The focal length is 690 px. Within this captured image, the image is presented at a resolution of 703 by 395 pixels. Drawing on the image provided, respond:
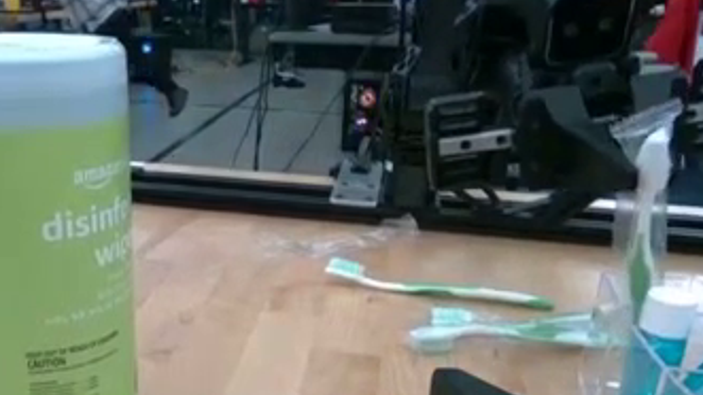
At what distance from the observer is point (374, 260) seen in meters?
0.656

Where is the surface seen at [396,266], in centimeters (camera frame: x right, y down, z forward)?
(3.8, 6.4, 64.3)

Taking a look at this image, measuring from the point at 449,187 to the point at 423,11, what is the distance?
0.296 m

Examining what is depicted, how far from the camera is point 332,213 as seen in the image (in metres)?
0.754

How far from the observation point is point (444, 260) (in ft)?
2.199

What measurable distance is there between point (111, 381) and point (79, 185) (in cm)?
10.5

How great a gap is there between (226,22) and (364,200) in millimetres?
4265

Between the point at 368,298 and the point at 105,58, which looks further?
the point at 368,298

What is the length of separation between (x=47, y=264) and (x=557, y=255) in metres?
0.537

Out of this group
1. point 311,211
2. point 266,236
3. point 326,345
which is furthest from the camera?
point 311,211

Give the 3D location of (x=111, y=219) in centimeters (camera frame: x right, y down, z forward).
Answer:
(-10.9, 1.0, 30.3)

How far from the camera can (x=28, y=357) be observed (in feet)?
0.962

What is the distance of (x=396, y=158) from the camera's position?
756 mm

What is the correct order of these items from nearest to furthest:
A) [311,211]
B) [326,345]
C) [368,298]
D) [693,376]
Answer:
1. [693,376]
2. [326,345]
3. [368,298]
4. [311,211]

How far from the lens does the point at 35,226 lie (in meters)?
0.275

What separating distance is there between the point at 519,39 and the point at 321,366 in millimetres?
273

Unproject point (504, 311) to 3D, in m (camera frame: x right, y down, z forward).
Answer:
(0.119, 0.092, 0.572)

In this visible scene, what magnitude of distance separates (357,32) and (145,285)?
0.914 metres

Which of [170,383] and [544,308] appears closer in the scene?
[170,383]

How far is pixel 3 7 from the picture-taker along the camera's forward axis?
4396 mm

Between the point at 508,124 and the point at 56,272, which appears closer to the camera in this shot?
the point at 56,272

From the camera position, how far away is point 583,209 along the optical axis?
29.44 inches

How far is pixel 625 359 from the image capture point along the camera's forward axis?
379 millimetres
